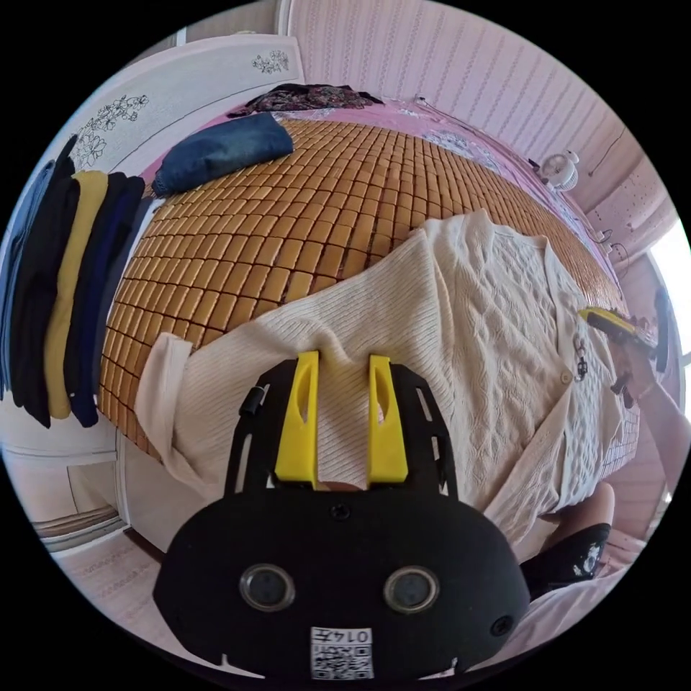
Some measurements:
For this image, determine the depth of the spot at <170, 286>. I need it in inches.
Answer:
8.6
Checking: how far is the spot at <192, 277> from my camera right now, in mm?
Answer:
224
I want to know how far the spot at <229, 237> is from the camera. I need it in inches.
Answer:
9.6
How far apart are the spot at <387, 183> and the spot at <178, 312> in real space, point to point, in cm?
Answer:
41.2
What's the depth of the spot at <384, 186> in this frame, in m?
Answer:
0.303
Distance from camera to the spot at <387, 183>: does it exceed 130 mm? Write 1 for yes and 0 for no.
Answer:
1
